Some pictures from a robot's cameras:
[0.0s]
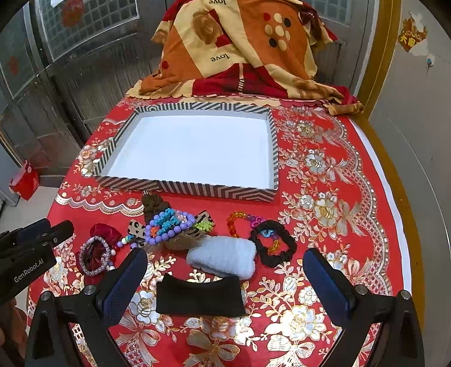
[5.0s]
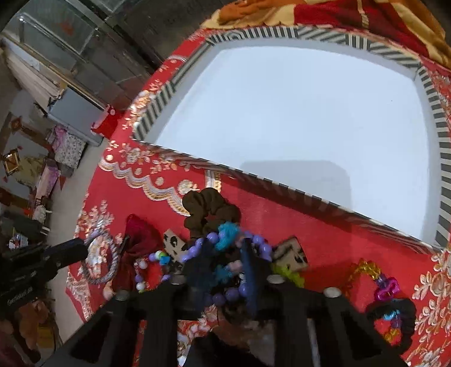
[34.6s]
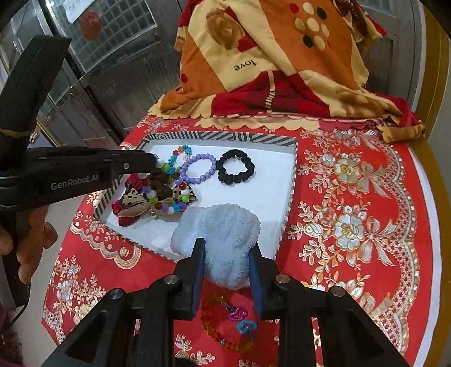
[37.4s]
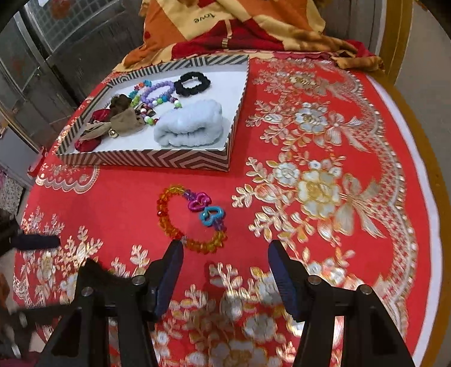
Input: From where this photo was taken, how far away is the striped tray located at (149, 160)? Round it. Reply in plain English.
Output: The striped tray located at (149, 160) lies at roughly 0.20 meters from the camera.
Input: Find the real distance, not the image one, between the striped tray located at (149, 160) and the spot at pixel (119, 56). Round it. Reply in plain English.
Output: The striped tray located at (149, 160) and the spot at pixel (119, 56) are 0.87 meters apart.
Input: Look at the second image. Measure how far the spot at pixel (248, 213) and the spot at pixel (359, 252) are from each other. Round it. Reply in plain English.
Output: As the crow flies, the spot at pixel (248, 213) to the spot at pixel (359, 252) is 0.10 meters.
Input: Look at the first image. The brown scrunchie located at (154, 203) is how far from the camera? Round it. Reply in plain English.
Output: The brown scrunchie located at (154, 203) sits 0.26 meters from the camera.
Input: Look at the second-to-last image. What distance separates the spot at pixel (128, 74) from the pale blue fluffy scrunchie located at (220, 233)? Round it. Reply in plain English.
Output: Taking depth into account, the spot at pixel (128, 74) and the pale blue fluffy scrunchie located at (220, 233) are 0.98 meters apart.
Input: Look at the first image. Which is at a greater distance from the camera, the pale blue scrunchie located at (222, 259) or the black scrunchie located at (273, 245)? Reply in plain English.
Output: In terms of distance to the camera, between the pale blue scrunchie located at (222, 259) and the black scrunchie located at (273, 245) the larger belongs to the black scrunchie.
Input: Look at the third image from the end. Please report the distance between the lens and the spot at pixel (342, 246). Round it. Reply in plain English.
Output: From the lens, the spot at pixel (342, 246) is about 0.11 meters away.
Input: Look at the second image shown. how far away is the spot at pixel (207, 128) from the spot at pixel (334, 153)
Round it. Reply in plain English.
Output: Measured point to point, the spot at pixel (334, 153) and the spot at pixel (207, 128) are 0.14 meters apart.
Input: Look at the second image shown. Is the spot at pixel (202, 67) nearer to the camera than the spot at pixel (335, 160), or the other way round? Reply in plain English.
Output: Of the spot at pixel (335, 160) and the spot at pixel (202, 67), the lower depth value goes to the spot at pixel (335, 160).
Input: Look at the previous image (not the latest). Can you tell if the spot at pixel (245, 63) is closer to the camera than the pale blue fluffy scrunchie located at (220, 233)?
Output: No
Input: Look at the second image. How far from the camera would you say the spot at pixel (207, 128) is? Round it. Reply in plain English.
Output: The spot at pixel (207, 128) lies at roughly 0.21 meters from the camera.
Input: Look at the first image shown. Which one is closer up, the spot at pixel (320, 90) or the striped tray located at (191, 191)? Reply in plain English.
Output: Between the spot at pixel (320, 90) and the striped tray located at (191, 191), the lens is nearest to the striped tray located at (191, 191).
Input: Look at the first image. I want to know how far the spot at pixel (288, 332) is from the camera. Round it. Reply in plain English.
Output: The depth of the spot at pixel (288, 332) is 0.17 meters.
